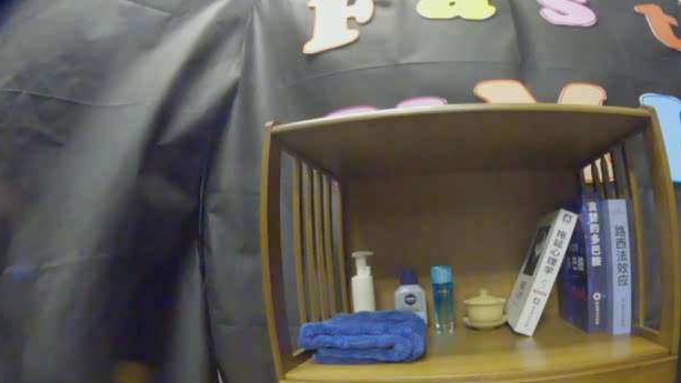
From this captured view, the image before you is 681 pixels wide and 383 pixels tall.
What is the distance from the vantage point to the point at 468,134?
1.737 ft

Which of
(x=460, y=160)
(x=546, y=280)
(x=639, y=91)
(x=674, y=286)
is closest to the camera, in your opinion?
(x=674, y=286)

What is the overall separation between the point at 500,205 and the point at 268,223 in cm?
50.3

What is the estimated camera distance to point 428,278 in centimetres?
73.7

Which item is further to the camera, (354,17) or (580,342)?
(354,17)

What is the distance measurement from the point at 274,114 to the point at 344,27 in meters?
0.377

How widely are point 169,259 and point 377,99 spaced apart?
2.167ft

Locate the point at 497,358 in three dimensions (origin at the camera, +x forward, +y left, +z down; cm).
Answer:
(40.9, -20.5, 25.7)

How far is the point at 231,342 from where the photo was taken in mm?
800

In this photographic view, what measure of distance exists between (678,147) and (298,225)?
973 mm

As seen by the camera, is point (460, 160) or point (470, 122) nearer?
point (470, 122)

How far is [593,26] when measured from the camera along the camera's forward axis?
0.839 m

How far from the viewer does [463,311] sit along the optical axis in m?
0.694

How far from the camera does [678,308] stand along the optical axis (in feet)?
0.931

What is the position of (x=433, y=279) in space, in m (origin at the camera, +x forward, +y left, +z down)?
(0.655, -0.175, 0.190)

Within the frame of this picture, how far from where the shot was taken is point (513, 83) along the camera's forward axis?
2.705 ft

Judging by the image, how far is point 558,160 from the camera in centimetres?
63.1

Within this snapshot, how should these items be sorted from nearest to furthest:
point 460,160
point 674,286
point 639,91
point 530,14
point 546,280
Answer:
point 674,286
point 546,280
point 460,160
point 639,91
point 530,14

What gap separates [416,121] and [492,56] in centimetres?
57.6

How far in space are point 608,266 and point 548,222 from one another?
0.527 feet

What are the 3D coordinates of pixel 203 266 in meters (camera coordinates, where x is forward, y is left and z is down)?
(0.859, 0.354, 0.190)

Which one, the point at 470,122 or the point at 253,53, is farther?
the point at 253,53

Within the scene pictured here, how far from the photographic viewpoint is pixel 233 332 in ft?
2.638
